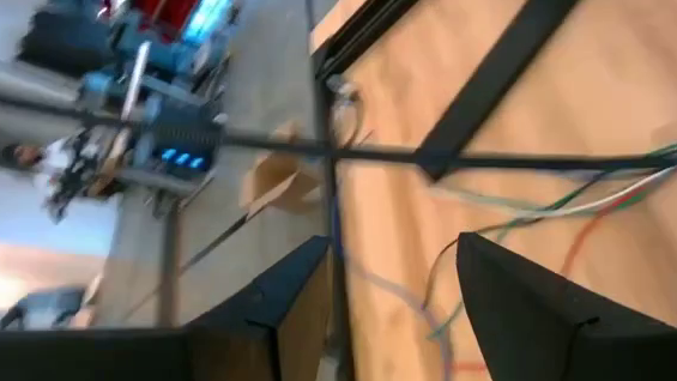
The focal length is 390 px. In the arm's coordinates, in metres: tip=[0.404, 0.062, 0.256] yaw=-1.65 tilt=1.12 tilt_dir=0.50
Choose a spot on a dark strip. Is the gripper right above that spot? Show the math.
Dark strip: pixel (463, 122)
Going straight down, the gripper lands at: (668, 335)
Offset right in the picture ~ -0.115 m
Offset up in the picture ~ 0.231 m
Picture right, in the arm's axes = (cos(yaw), sin(yaw)) = (cos(-1.65), sin(-1.65)) = (-0.079, -0.997)
Picture up, in the arm's axes = (-sin(yaw), cos(yaw)) = (0.997, -0.079)
Move = offset right * picture right + offset up * picture up = -0.115 * (-0.079, -0.997) + 0.231 * (0.997, -0.079) = (0.239, 0.096) m
Goal = tip + move = (0.404, 0.062) + (0.239, 0.096) = (0.643, 0.158) m
Length of the move = sqrt(0.239**2 + 0.096**2) = 0.258 m
Lined up (within 0.02 m)? 0.258 >= 0.02, so no
